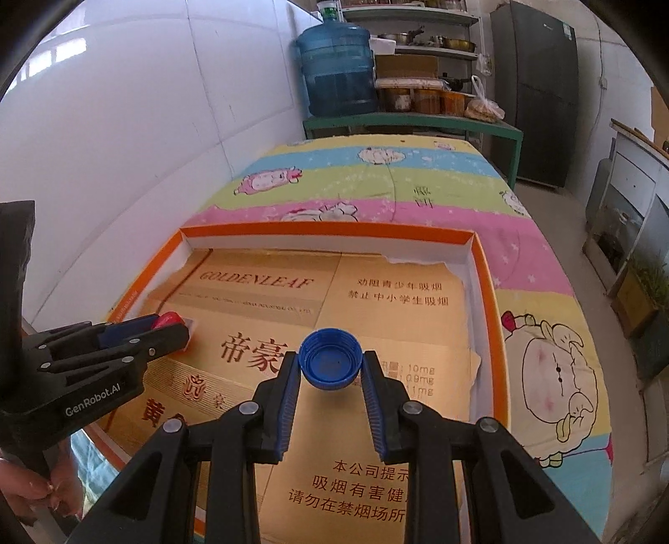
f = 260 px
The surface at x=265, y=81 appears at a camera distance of 50 centimetres.
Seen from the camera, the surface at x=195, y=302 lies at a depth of 20 centimetres.
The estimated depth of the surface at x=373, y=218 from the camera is 26 centimetres.
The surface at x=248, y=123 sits 48 centimetres from the camera.
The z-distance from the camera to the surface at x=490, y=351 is 12 centimetres.
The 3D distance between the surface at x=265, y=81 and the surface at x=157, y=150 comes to 44 centimetres.
